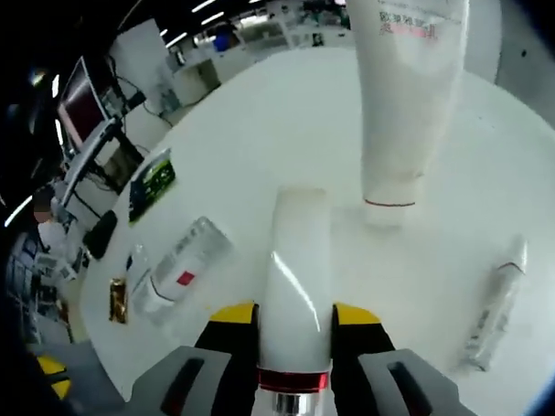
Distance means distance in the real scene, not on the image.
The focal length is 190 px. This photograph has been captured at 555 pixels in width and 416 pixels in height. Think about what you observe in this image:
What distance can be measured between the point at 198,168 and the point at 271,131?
0.386 feet

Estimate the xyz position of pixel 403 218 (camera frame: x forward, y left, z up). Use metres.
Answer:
(0.136, -0.104, -0.008)

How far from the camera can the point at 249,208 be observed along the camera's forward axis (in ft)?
0.635

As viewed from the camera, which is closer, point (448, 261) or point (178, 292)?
point (448, 261)

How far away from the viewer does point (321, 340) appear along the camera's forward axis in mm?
75

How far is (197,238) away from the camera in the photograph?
15.1 centimetres

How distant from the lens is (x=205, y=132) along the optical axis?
1.083 ft

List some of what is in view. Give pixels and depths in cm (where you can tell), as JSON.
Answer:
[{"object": "white counter", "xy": [265, 133], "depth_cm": 26.2}, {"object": "slim tube", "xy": [496, 303]}, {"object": "clear bottle", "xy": [178, 269]}, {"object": "tall white tube", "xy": [402, 88], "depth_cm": 5.1}]

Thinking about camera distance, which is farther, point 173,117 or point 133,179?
point 173,117

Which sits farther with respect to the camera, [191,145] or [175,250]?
[191,145]

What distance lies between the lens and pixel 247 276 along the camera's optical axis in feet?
0.503

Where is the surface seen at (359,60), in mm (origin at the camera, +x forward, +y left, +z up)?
(57, -31, 61)

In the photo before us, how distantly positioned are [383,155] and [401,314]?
0.358 feet

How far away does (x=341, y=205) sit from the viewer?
0.166m

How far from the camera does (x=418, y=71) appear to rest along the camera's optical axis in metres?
0.042

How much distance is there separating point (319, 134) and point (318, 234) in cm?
16.1

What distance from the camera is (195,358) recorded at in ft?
0.164

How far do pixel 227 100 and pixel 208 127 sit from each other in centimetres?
12.5
